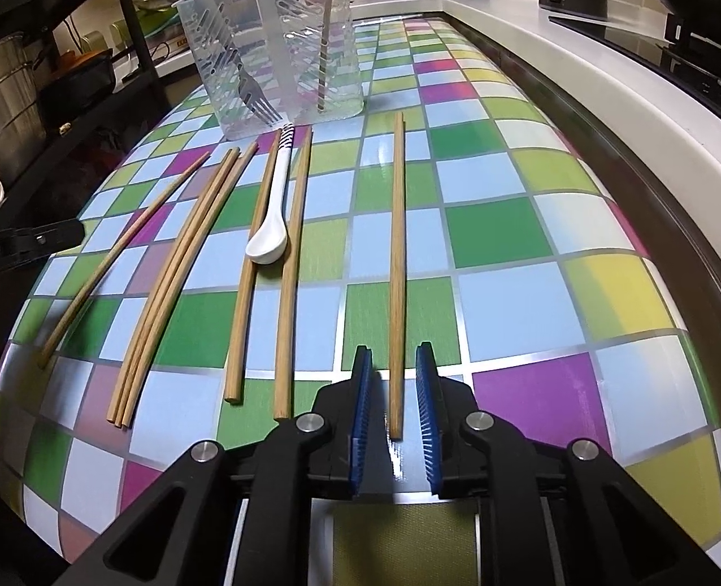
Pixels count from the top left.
- At what distance from the camera does the checkered table near (505,237) appear?
(A) 0.238 m (B) 0.356 m (C) 0.532 m (D) 0.159 m
- D
- Distance to the fork near (248,84) exceeds distance to the chopstick near (396,270) by how much?
(A) 0.012 m (B) 0.024 m (C) 0.101 m (D) 0.049 m
- C
- Check which of point (427,272) and the white spoon near (274,220) is farther from the camera.
(A) point (427,272) (B) the white spoon near (274,220)
- B
- Measure how far the chopstick near (396,270) and the fork near (248,84) are from each other.
(A) 0.113 m (B) 0.495 m (C) 0.236 m
- C
